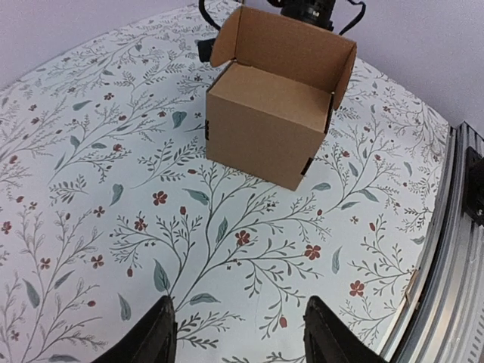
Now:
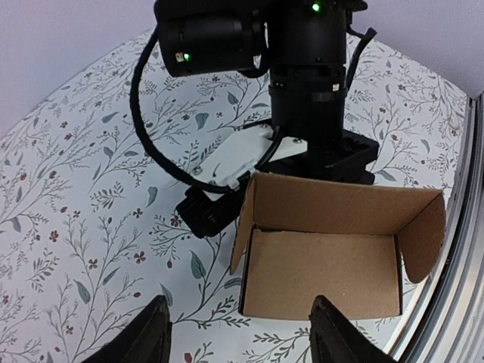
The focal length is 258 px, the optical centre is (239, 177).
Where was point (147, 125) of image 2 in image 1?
[119, 118]
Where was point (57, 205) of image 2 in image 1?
[13, 193]
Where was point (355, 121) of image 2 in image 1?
[339, 137]
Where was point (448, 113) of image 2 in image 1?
[431, 138]
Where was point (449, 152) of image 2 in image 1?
[430, 177]
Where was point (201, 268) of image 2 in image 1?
[165, 280]
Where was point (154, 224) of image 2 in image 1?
[116, 226]
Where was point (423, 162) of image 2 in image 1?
[405, 184]
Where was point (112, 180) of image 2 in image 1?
[75, 172]
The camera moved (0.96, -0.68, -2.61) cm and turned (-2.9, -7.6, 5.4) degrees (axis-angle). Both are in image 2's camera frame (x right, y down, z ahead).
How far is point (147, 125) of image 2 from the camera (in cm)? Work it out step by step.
Match in image 1: (119, 118)
Lens distortion: too large to triangulate
Depth by eye ≈ 36.2 cm
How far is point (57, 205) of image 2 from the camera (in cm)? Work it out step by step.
Match in image 1: (13, 193)
Lens distortion: too large to triangulate
Depth by eye ≈ 29.7 cm
